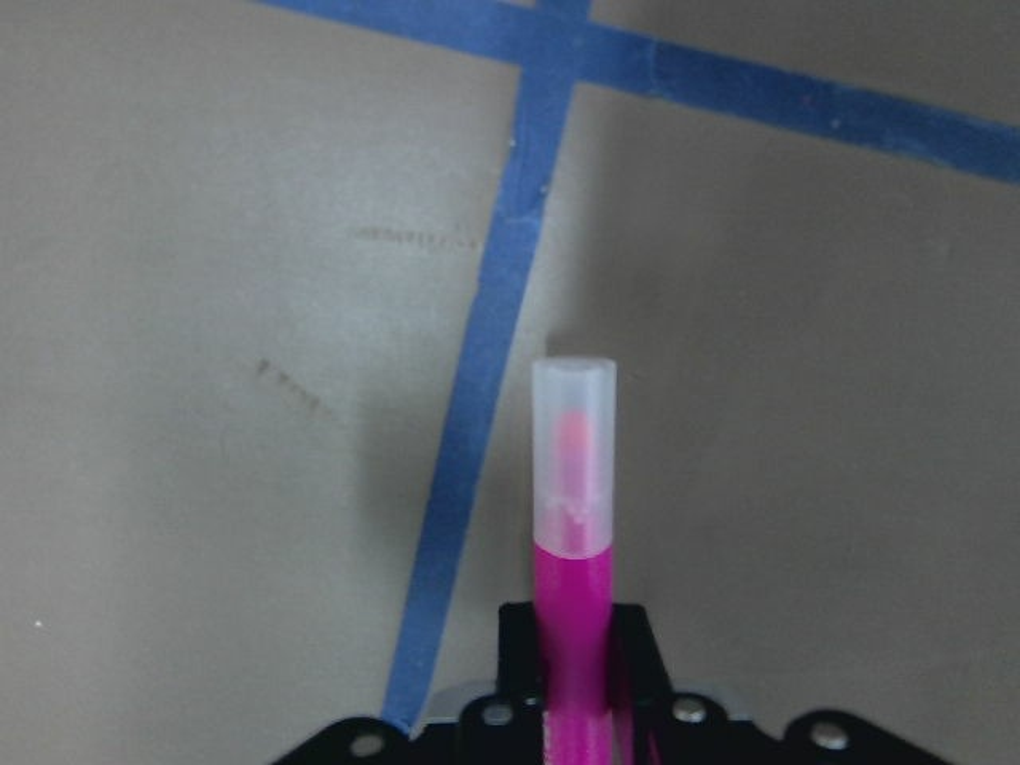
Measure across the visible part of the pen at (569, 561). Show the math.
Actual size: about 1.5 cm
Opposite edges: (534, 561), (611, 561)
Size in the image = 611 - 534 = 77 px
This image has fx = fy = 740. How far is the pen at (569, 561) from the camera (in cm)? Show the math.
Distance from the camera = focal length * actual size / size in the image = 740 * 1.5 / 77 = 14.4 cm
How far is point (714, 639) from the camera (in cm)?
17.7
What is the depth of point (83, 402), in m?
0.161
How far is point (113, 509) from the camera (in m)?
0.169
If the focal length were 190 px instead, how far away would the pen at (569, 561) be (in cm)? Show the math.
Distance from the camera = focal length * actual size / size in the image = 190 * 1.5 / 77 = 3.7 cm
